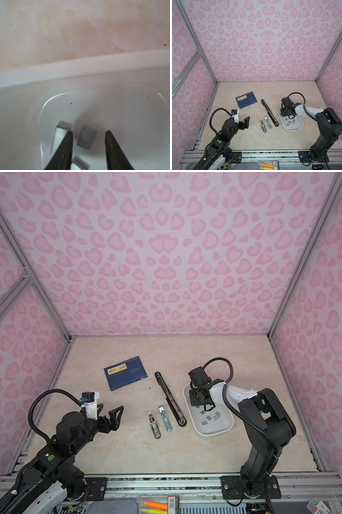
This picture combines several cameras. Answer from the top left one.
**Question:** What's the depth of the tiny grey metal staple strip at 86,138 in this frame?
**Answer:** I'd say 10.2 cm.

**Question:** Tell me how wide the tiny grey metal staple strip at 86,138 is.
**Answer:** That'd be about 1.4 cm.

